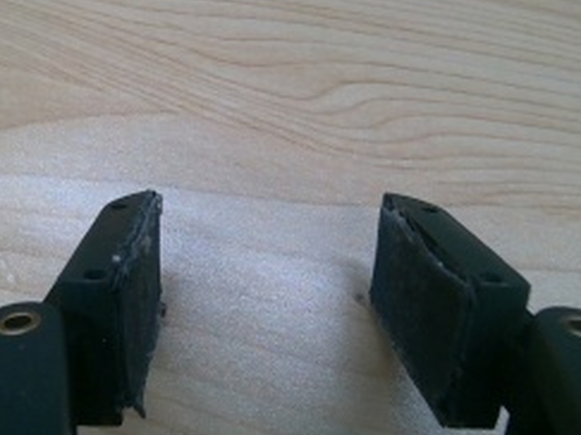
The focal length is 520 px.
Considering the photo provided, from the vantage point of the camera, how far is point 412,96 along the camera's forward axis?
142 millimetres

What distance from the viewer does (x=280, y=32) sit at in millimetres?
149

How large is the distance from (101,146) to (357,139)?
0.208ft

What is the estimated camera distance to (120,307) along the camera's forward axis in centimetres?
6.7

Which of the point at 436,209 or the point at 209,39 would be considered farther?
the point at 209,39

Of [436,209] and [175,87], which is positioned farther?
[175,87]

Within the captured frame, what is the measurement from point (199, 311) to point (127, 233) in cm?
3.4

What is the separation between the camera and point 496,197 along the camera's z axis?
0.129m

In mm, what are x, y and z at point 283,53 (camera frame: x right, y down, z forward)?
(-2, -46, 145)

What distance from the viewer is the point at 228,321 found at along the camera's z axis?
10.6 centimetres

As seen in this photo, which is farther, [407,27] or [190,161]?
[407,27]

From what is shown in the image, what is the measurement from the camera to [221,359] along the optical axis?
0.334ft

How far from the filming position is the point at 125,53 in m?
0.139

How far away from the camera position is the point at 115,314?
6.6 centimetres

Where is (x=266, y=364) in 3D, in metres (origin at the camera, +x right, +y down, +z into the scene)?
(-0.005, 0.029, 0.103)

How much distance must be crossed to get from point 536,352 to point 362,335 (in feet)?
0.148

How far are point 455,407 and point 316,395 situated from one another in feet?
0.108

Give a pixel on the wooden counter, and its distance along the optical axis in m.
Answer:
[319,75], 0.143 m
